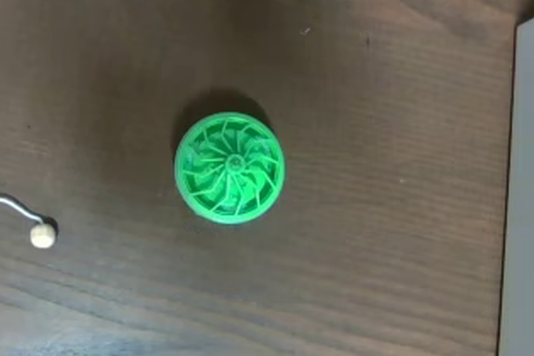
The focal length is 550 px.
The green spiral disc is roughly 5 cm across.
